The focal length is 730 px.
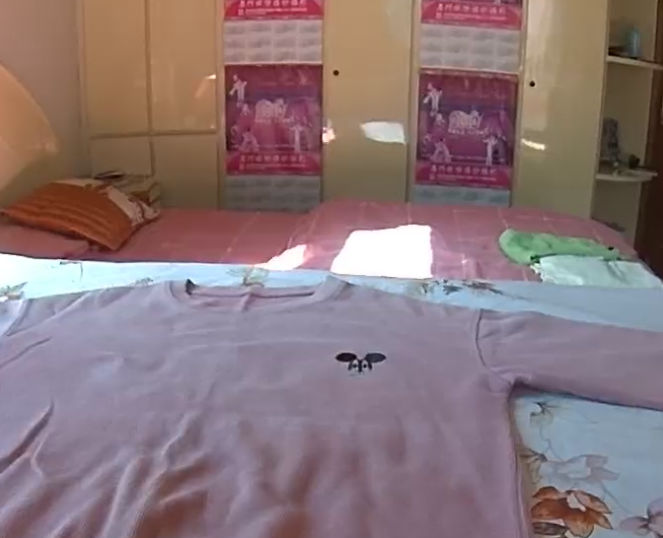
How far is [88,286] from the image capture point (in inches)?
33.17

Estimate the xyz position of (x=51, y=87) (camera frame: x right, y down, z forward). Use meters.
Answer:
(-1.024, -0.712, 2.562)

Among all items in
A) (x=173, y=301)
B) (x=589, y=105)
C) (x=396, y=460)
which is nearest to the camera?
(x=396, y=460)

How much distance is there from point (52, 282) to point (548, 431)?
2.005 ft

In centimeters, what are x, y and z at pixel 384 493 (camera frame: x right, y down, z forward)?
(3.4, 14.3, 45.7)

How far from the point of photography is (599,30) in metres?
2.622

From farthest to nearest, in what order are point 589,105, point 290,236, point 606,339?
1. point 589,105
2. point 290,236
3. point 606,339

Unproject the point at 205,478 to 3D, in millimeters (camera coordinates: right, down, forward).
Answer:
(-84, 137, 468)

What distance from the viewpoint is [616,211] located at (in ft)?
10.080

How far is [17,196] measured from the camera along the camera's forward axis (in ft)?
7.429

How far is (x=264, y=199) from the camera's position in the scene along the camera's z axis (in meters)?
2.920

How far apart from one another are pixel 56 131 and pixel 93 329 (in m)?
2.168

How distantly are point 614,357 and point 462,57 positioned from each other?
2249mm

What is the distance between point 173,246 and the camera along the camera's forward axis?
2050 millimetres

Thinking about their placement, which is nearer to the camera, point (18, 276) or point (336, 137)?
point (18, 276)

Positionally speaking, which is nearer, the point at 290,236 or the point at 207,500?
the point at 207,500

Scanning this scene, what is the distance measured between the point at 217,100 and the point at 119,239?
945 millimetres

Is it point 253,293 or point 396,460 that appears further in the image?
point 253,293

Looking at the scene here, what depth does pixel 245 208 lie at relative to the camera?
293.9 cm

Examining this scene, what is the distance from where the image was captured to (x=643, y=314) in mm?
761

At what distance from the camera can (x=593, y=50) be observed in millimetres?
2651

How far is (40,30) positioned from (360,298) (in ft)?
7.151

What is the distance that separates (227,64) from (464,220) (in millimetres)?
1189
